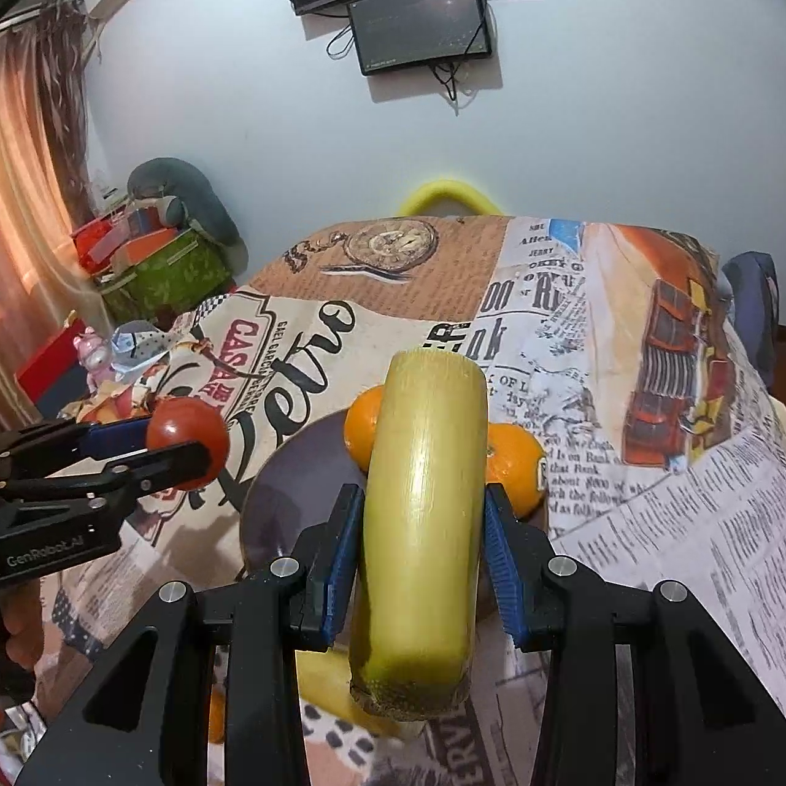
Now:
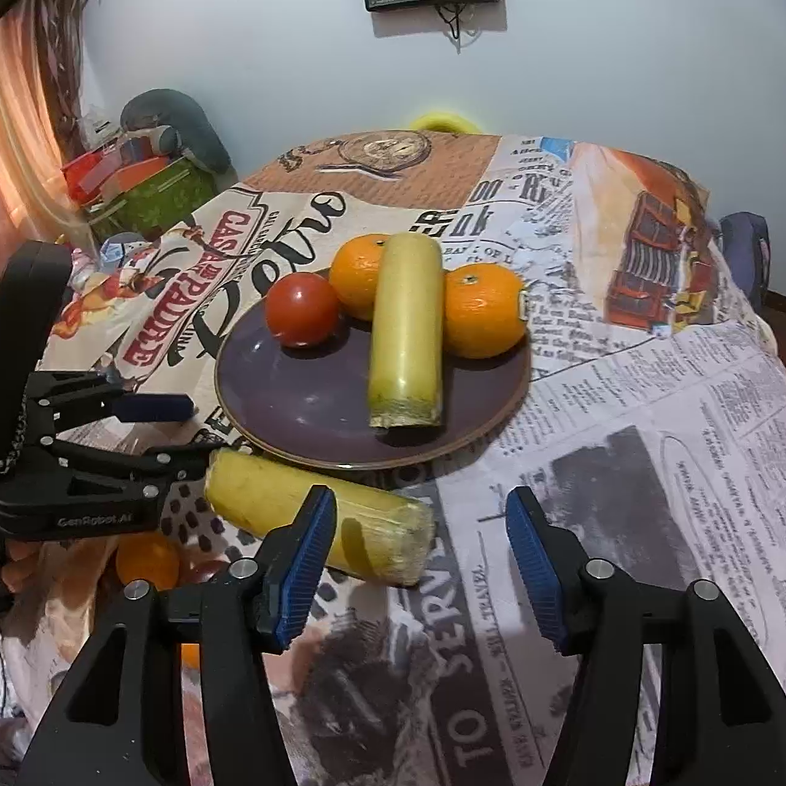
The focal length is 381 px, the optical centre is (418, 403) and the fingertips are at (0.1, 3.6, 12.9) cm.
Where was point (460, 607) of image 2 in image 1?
[479, 754]
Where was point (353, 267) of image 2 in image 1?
[367, 428]
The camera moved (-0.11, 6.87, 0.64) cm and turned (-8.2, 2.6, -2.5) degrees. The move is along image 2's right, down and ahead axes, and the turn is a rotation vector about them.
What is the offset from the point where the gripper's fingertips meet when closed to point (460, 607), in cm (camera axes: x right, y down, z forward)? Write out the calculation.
Match in image 1: (479, 754)
Lens distortion: too large to triangulate
Estimated depth ≈ 14.3 cm
Right of the camera ≈ 1.8 cm
Down from the camera ≈ 8.6 cm
Offset = (right, down, depth) − fingertips = (1.8, 8.6, 14.3) − (0.1, 3.6, 12.9) = (1.7, 5.0, 1.4) cm
Between the fingers? no
